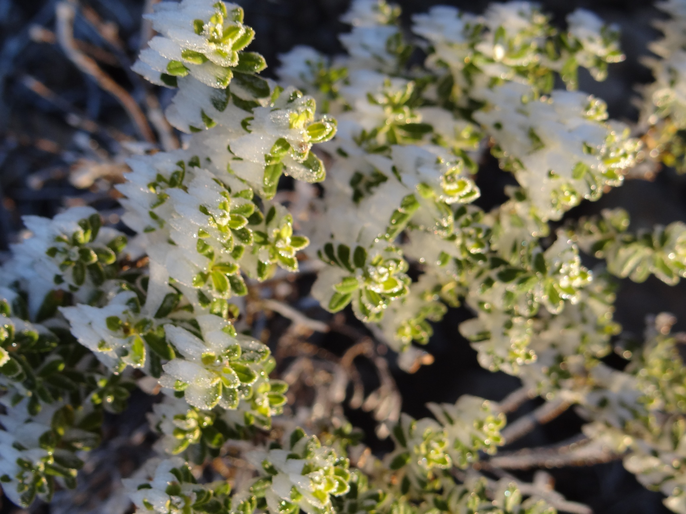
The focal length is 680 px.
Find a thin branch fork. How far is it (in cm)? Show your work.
Position in the image: (555, 455)
Edge pixels: (488, 461), (620, 454)
Span in the image = √((620 − 488)² + (461 − 454)²) = 132 px
Actual span ≈ 5.0 cm
Distance = focal length × actual span ÷ span in the image = 680 × 5.0 ÷ 132 = 25.8 cm
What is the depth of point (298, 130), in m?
0.164
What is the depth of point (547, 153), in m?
0.194
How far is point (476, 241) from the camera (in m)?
0.194
